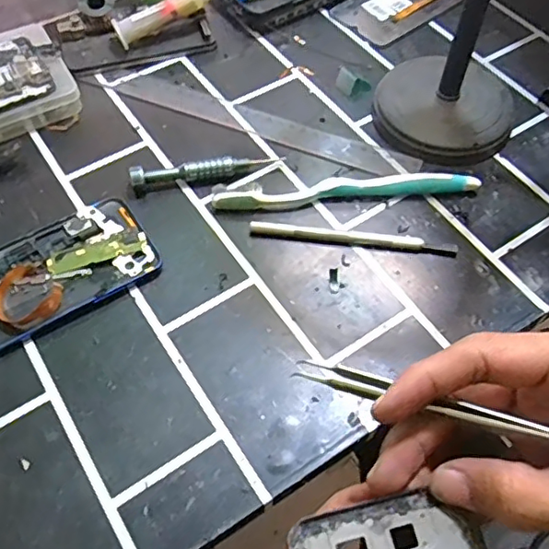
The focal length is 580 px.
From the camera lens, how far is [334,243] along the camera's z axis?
394mm

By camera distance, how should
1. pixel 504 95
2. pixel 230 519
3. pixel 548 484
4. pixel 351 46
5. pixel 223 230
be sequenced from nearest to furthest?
1. pixel 548 484
2. pixel 230 519
3. pixel 223 230
4. pixel 504 95
5. pixel 351 46

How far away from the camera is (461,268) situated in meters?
0.383

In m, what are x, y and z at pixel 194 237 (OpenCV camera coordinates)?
(-0.055, -0.026, 0.399)

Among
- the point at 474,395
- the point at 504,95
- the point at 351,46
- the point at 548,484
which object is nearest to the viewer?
the point at 548,484

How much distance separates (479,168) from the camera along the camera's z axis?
0.433 meters

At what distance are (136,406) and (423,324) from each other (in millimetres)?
180

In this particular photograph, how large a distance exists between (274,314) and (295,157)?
0.437 feet

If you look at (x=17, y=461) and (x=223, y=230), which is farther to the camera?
(x=223, y=230)

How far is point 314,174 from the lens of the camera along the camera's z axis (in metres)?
0.430

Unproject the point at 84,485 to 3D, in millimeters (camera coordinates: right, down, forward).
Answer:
(-102, 113, 311)

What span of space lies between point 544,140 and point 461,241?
0.407ft

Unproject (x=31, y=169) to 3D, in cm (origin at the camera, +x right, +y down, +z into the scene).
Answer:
(-18.0, -7.8, 43.3)

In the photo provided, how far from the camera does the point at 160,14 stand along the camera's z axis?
1.587 feet

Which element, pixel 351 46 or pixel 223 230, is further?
pixel 351 46

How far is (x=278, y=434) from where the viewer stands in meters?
0.325

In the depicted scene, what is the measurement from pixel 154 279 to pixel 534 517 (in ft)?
0.857

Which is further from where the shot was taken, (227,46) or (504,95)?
(227,46)

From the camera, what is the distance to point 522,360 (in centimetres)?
20.3

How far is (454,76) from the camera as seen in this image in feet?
1.408

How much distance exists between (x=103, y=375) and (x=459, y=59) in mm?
325

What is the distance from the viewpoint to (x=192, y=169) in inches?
16.34

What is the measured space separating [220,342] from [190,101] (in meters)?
0.216
